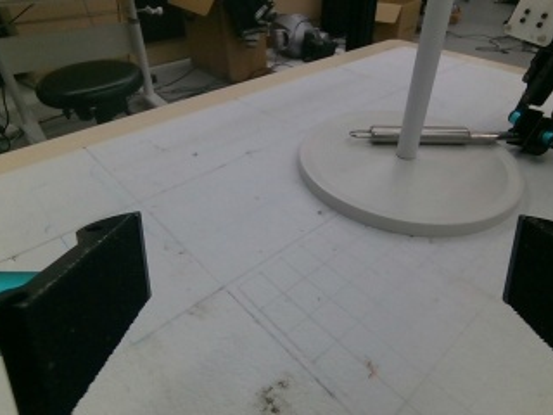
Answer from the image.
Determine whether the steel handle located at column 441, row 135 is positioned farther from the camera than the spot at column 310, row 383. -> Yes.
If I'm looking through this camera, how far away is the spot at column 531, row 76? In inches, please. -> 15 in.
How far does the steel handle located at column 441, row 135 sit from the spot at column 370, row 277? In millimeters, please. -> 199 mm.
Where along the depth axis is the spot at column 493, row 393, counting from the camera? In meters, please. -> 0.19 m.
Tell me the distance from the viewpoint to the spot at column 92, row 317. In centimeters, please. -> 7 cm.
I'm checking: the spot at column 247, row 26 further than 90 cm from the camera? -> Yes.
